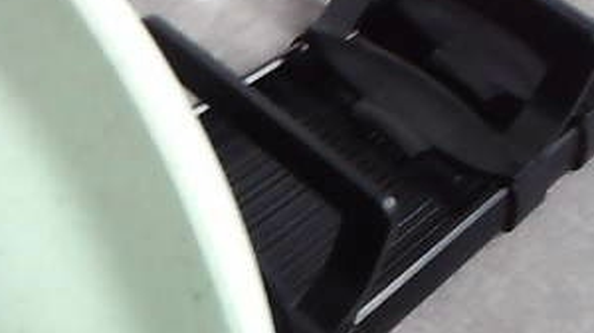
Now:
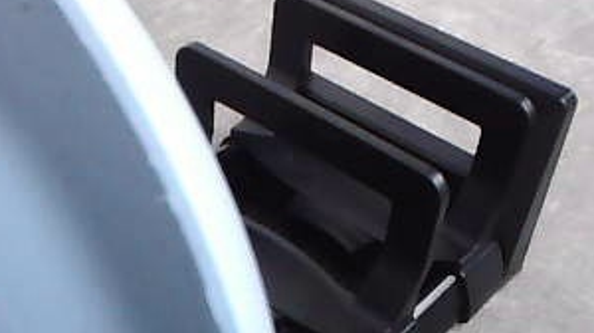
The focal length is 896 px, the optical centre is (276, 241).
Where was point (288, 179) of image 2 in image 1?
[439, 30]
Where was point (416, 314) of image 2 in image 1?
[548, 155]
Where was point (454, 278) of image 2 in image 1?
[577, 130]
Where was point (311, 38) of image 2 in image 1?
out of view
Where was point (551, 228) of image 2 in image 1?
out of view
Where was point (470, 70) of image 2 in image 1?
out of view
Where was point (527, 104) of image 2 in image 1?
out of view
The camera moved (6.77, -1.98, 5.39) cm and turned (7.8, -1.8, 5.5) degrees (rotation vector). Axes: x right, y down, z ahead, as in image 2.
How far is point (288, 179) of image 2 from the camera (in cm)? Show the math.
In image 1: (439, 30)
Lens distortion: small
With the camera's turn undone = (439, 30) rotated by (-7.8, 1.8, -5.5) degrees = (449, 139)
Disparity in x = 449 − 288 = 161 px
Pixels from centre = 449 − 276 = 173 px
Depth = (focal length × move right − pixels from centre × move ahead) / disparity = (896 × 6.77 − 173 × 5.39) / 161 = (6065.92 − 932.47) / 161 = 5133.45 / 161 = 31.9 cm
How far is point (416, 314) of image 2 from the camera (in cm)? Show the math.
In image 1: (548, 155)
Lens distortion: small
With the camera's turn undone = (548, 155) rotated by (-7.8, 1.8, -5.5) degrees = (574, 250)
Disparity in x = 574 − 416 = 158 px
Pixels from centre = 574 − 276 = 298 px
Depth = (focal length × move right − pixels from centre × move ahead) / disparity = (896 × 6.77 − 298 × 5.39) / 158 = (6065.92 − 1606.22) / 158 = 4459.7 / 158 = 28.2 cm
